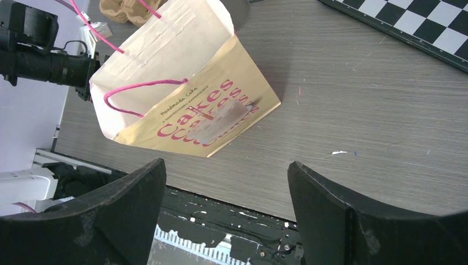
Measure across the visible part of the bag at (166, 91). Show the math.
Actual size: about 22.0 cm
Edges: (101, 130), (242, 46)
Size in the image = sqrt((242 - 101)^2 + (130 - 46)^2) = 164 px
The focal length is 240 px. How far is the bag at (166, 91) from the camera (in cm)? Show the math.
Depth = focal length * actual size / size in the image = 240 * 22.0 / 164 = 32.2 cm
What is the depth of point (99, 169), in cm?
67.1
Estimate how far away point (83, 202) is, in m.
0.080
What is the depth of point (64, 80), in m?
0.443
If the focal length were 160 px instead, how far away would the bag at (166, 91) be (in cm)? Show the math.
Depth = focal length * actual size / size in the image = 160 * 22.0 / 164 = 21.5 cm
